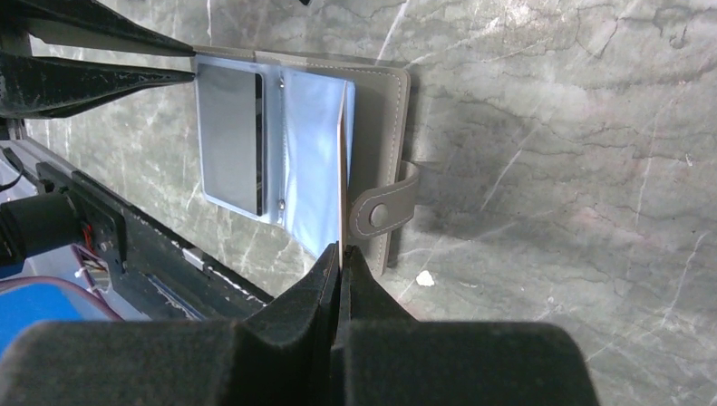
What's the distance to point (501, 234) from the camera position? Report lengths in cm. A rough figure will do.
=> 17 cm.
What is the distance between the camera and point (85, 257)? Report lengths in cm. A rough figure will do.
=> 49 cm.
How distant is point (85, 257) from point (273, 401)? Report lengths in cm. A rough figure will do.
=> 55 cm.
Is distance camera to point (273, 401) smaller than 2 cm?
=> No.
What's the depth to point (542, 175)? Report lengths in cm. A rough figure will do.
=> 15 cm.
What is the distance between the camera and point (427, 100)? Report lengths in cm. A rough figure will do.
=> 17 cm.
